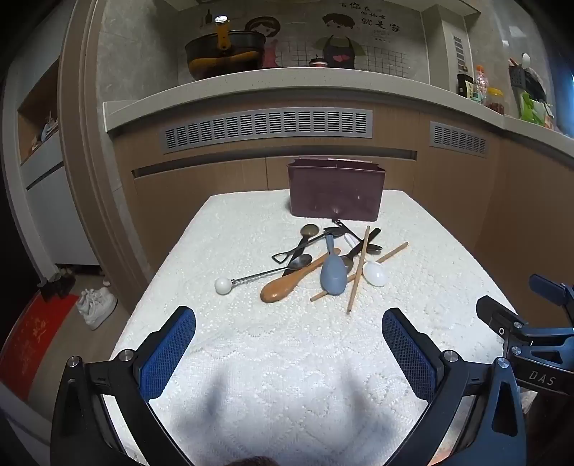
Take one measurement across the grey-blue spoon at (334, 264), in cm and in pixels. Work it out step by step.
Physical size ≈ 3.1 cm
Opposite edges: (322, 264), (346, 265)
Size in the image = √((346 - 322)² + (265 - 264)²) = 24 px
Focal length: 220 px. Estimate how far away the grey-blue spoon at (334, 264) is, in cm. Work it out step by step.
Distance from the camera = focal length × physical size / size in the image = 220 × 3.1 / 24 = 28.4 cm
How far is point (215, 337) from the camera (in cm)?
21.2
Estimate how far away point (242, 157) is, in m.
0.56
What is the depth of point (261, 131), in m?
0.52
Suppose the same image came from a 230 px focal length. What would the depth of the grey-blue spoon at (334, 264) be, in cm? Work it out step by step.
Distance from the camera = focal length × physical size / size in the image = 230 × 3.1 / 24 = 29.7 cm
